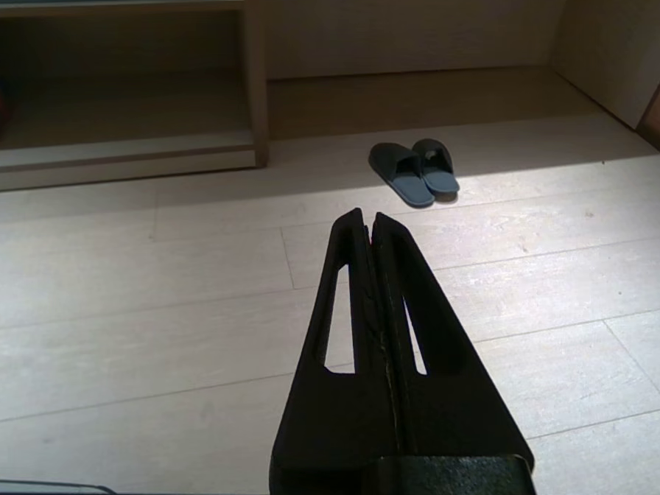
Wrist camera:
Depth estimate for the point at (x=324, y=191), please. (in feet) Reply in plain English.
Its depth is about 4.0 feet.
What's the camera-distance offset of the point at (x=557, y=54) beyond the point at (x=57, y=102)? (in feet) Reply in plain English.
Approximately 1.4 feet.
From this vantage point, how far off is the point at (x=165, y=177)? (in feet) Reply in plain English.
The point at (x=165, y=177) sits about 4.1 feet away.
